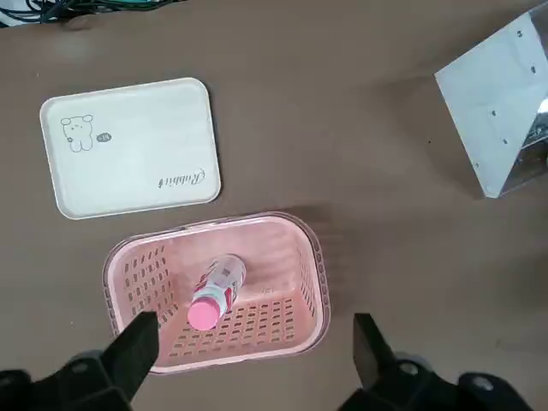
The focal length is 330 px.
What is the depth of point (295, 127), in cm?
59.1
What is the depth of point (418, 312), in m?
0.618
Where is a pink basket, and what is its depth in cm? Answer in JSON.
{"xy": [278, 317], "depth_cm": 54.5}
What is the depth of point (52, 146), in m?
0.601
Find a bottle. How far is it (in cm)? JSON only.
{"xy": [217, 288], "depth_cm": 45.2}
